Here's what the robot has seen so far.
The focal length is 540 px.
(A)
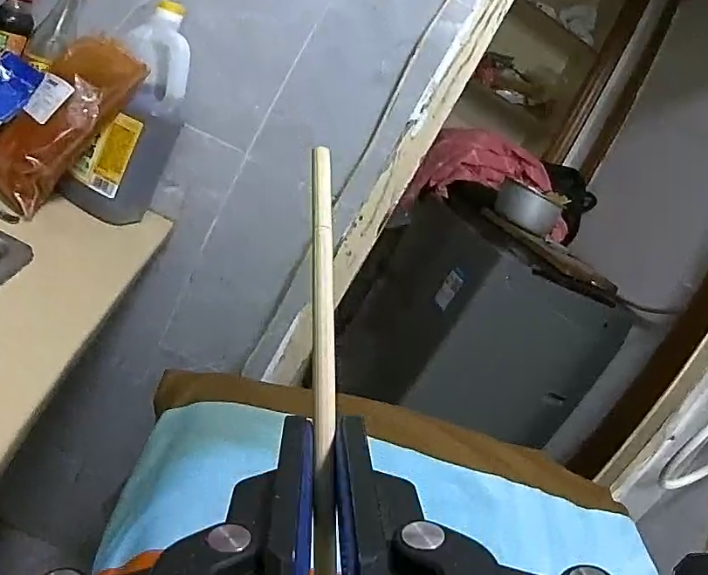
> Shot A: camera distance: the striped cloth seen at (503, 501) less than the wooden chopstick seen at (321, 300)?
No.
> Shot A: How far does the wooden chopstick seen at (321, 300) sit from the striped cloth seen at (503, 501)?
Looks like 392 mm.
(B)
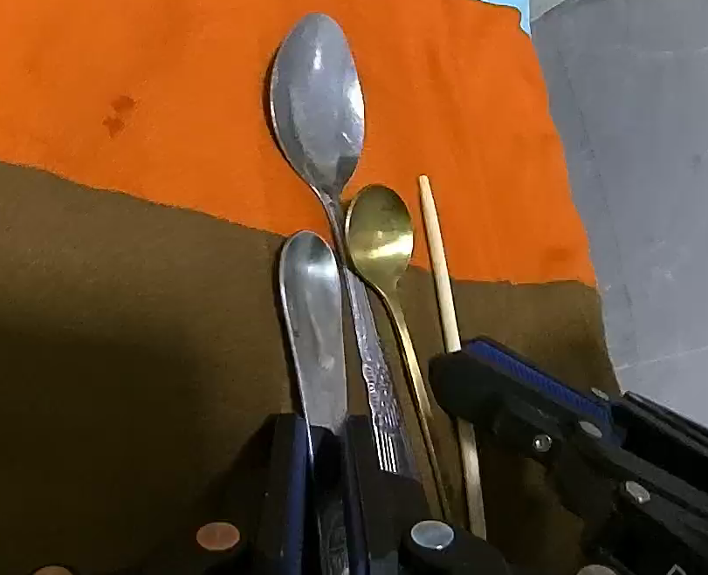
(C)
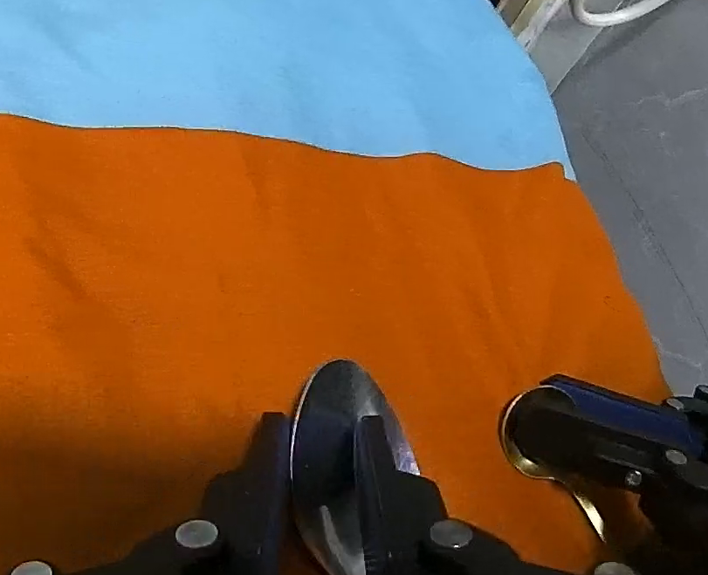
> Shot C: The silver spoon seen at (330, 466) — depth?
Estimated at 112 mm.
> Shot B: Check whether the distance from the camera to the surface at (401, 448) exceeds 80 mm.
Yes.
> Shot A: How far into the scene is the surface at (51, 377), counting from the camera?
The depth is 316 mm.
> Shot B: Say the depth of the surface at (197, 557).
That's 70 mm.
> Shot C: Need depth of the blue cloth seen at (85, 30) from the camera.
That's 154 mm.
